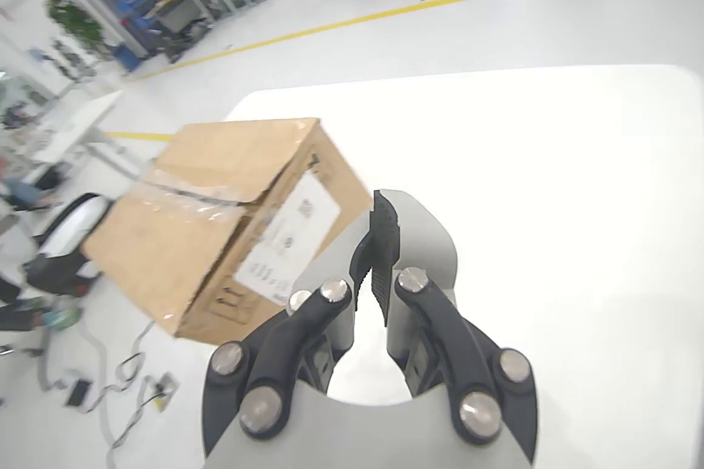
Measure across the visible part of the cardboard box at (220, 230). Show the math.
Physical size ≈ 23.4 cm
Opposite edges: (147, 314), (318, 120)
Size in the image = √((318 − 147)² + (314 − 120)²) = 259 px
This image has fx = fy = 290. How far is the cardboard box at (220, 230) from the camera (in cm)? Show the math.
Distance from the camera = focal length × physical size / size in the image = 290 × 23.4 / 259 = 26.2 cm
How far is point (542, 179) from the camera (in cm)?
34.8
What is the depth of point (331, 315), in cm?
8.1
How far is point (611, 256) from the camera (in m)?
0.273
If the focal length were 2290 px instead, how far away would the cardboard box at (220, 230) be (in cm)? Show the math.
Distance from the camera = focal length × physical size / size in the image = 2290 × 23.4 / 259 = 206.9 cm
